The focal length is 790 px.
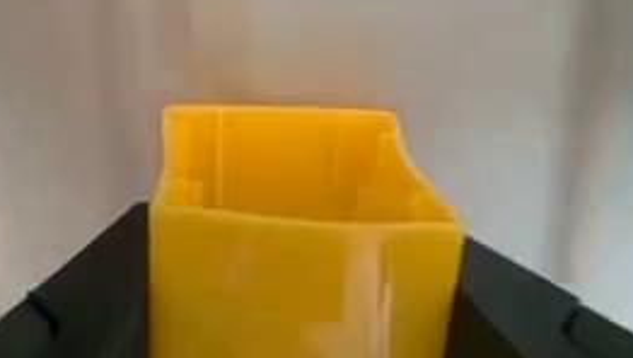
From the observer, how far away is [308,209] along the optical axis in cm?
11.0

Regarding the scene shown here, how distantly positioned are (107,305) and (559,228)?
7.9cm

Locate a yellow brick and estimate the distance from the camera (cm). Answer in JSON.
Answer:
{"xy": [303, 298], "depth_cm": 8.0}

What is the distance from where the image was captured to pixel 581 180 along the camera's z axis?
0.409 feet

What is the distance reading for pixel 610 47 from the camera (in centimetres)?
11.4

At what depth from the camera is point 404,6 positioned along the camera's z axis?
0.354 ft

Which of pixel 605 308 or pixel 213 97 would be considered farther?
pixel 605 308

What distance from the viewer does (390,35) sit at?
11.0 centimetres

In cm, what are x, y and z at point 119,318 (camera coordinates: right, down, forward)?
(-1.8, 1.3, 7.1)

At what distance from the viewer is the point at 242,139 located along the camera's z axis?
0.106m

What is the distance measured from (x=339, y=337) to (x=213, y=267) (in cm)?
1.4

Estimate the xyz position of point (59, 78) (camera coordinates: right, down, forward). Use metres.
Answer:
(-0.037, -0.014, 0.108)

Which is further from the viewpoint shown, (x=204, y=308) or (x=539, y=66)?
(x=539, y=66)

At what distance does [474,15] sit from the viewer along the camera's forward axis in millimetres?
110

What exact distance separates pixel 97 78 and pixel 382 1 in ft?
0.135

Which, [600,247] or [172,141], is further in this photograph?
[600,247]

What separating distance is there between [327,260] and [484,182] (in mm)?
51

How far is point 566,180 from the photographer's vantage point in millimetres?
124
